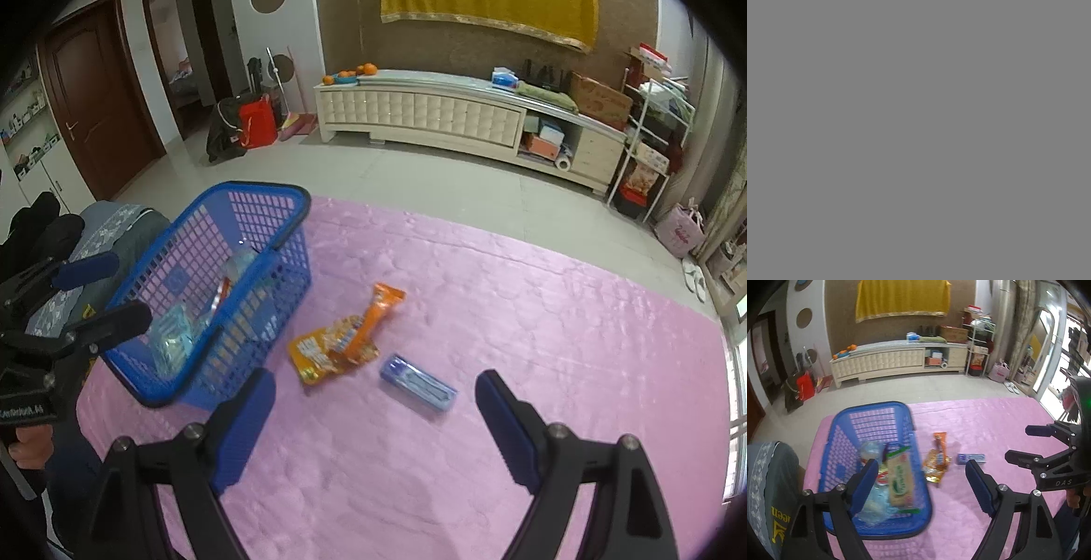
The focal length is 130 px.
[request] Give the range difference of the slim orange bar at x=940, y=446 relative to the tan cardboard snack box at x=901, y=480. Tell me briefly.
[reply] The gap is 10.3 cm.
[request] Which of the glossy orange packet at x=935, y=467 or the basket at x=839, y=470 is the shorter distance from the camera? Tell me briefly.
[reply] Looks like the basket.
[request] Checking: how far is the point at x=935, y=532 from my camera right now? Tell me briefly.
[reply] It's 20.7 cm away.
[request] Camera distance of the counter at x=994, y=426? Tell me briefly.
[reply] Around 42.4 cm.
